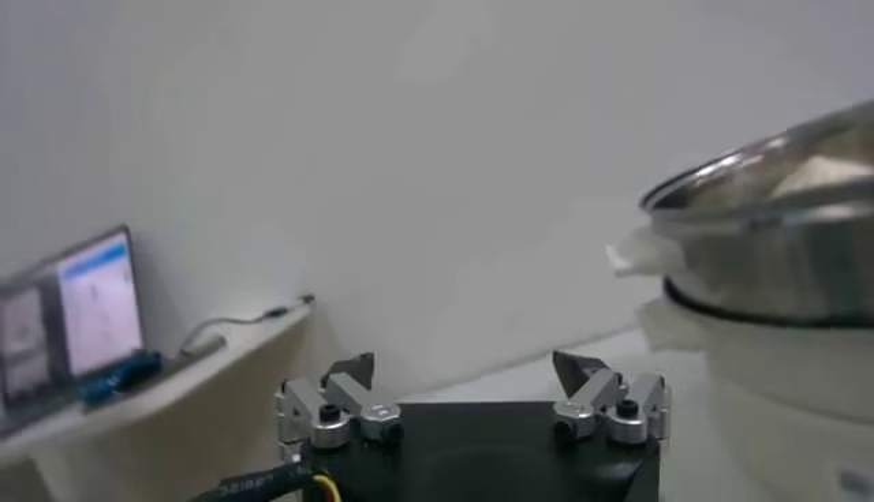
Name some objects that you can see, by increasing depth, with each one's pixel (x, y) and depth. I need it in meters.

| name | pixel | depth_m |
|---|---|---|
| white electric cooker | [762, 251] | 0.235 |
| stainless steel steamer pot | [721, 242] | 0.255 |
| black cable | [275, 313] | 0.694 |
| laptop | [67, 319] | 0.794 |

